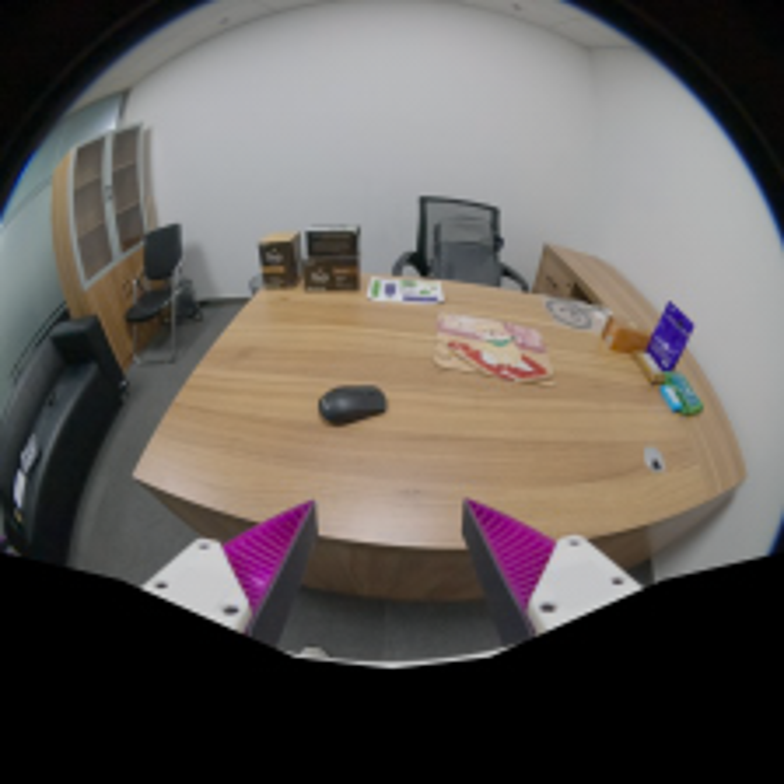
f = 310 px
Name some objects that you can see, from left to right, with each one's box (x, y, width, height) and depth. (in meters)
1. black chair: [126, 224, 56, 140], 1.668 m
2. brown cardboard box: [259, 231, 42, 56], 0.708 m
3. brown cardboard box: [304, 256, 56, 34], 0.735 m
4. black computer mouse: [318, 385, 67, 39], 0.462 m
5. white printed paper: [368, 276, 76, 28], 0.794 m
6. black chair: [392, 196, 136, 94], 1.291 m
7. wooden cabinet: [532, 245, 70, 59], 1.315 m
8. orange box: [602, 315, 49, 39], 0.644 m

